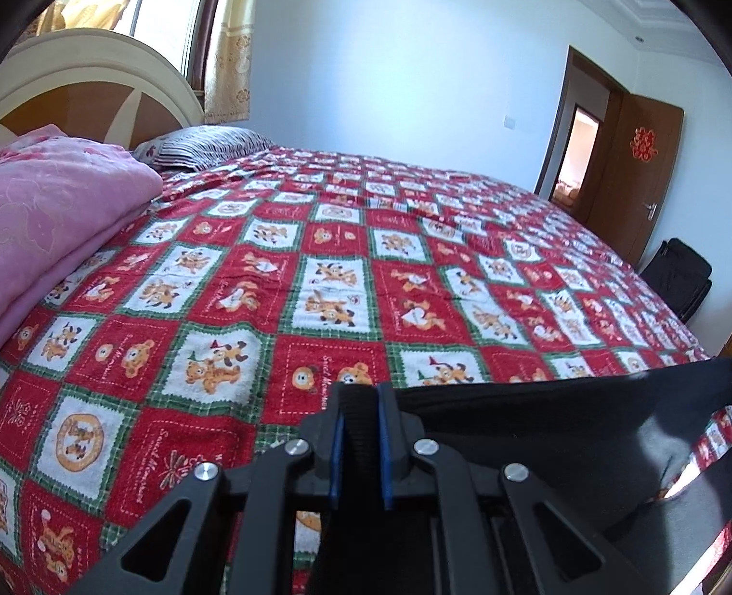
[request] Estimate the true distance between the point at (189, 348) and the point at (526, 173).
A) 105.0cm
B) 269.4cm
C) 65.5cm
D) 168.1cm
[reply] B
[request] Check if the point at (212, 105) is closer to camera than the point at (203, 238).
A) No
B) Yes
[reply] A
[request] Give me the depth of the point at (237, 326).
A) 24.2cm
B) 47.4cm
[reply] A
